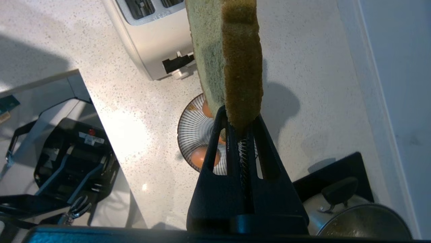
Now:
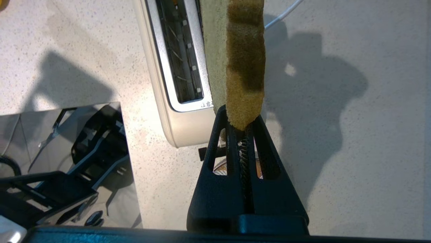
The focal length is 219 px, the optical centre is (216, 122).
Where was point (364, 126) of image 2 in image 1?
[301, 48]
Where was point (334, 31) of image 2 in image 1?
out of view
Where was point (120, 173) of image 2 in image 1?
[95, 191]
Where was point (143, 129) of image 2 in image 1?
[108, 90]
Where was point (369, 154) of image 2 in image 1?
[312, 71]
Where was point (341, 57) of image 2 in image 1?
out of view
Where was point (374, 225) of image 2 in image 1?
[334, 131]
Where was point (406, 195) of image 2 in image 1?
[350, 99]
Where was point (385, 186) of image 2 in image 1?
[332, 95]
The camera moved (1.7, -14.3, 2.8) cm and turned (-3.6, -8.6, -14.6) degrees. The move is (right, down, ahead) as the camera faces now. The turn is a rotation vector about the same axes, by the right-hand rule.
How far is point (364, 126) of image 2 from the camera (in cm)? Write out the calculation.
In image 1: (301, 48)
Lens distortion: small
With the camera's turn undone = (301, 48) rotated by (3.6, 8.6, 14.6) degrees = (364, 57)
Parallax in y = 57 − 126 = -69 px
Pixels from centre = 57 − 122 = -65 px
Depth = (focal length × move down − pixels from centre × move ahead) ÷ parallax = (219 × (-14.3) − (-65) × 2.8) ÷ (-69) = (-3131.7 − (-182)) ÷ (-69) = -2949.7 ÷ (-69) = 42.7 cm
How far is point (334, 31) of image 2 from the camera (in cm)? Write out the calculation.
In image 1: out of view, so can't triangulate
Depth ≈ 39.8 cm
